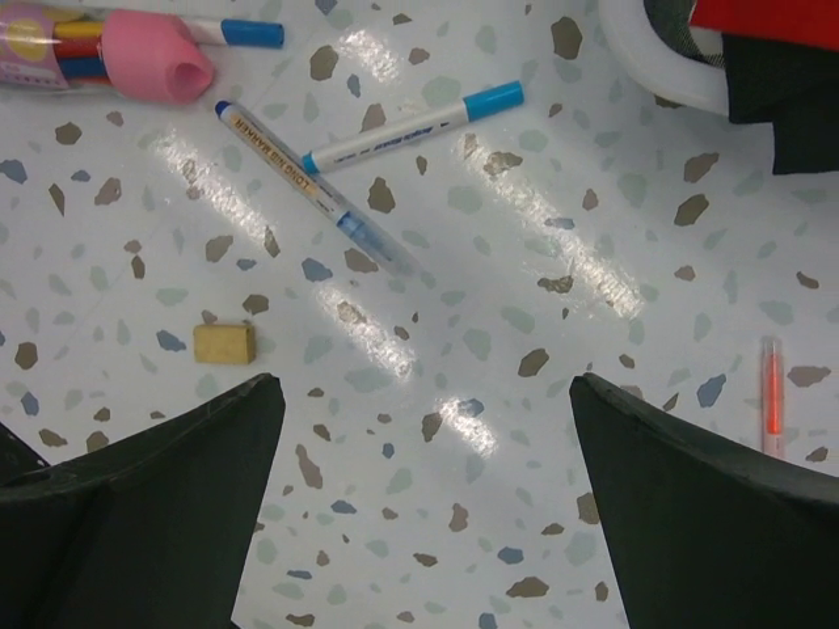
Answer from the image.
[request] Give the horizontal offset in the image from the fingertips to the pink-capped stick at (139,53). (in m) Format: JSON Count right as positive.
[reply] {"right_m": -0.139}
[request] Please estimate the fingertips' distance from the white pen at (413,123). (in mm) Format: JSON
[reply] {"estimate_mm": 177}
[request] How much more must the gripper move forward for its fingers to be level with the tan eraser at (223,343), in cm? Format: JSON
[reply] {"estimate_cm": 10.0}
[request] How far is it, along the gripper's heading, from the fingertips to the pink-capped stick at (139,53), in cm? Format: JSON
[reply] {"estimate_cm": 17.5}
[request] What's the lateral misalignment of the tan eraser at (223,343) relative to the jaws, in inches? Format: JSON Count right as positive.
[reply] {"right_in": -4.7}
